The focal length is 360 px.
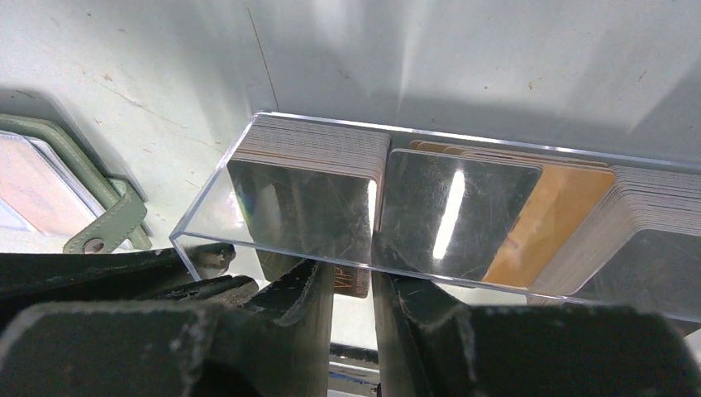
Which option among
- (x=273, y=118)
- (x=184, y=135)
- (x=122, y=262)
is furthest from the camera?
(x=184, y=135)

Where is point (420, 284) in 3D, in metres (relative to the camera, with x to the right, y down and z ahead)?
(0.017, 0.022, 0.092)

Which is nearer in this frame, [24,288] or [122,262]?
[24,288]

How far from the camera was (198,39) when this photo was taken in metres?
0.123

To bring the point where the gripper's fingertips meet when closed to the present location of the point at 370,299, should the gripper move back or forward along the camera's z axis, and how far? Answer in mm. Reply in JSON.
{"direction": "forward", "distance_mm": 96}

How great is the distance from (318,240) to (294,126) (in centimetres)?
4.8

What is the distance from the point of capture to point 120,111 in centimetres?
15.5

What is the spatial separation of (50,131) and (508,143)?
0.196 metres

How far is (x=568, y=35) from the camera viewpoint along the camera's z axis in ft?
0.333

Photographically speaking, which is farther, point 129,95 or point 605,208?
point 129,95

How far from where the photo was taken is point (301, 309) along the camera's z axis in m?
0.073

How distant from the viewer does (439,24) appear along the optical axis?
0.347 ft

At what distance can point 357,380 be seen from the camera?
0.373 m

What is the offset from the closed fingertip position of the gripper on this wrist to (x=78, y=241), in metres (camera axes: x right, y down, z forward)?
(-0.133, 0.003, 0.022)

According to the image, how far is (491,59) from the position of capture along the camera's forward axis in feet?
0.363

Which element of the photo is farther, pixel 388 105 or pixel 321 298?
pixel 388 105

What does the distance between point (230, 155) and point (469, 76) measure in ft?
0.277

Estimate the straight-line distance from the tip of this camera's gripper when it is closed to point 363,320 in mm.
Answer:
145

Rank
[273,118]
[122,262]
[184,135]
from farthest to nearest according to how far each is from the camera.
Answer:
[184,135], [273,118], [122,262]

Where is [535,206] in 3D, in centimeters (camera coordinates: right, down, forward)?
(6.5, 0.2, 12.6)

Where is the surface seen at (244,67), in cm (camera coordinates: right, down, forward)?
(-4.0, -4.8, 12.8)

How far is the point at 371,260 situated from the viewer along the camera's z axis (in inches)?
4.21

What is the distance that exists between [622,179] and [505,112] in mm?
46

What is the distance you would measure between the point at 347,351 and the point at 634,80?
0.974 ft

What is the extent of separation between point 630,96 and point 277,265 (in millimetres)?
131

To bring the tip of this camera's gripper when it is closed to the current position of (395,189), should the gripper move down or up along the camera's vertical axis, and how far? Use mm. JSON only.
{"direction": "up", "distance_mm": 21}

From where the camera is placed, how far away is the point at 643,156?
126 mm
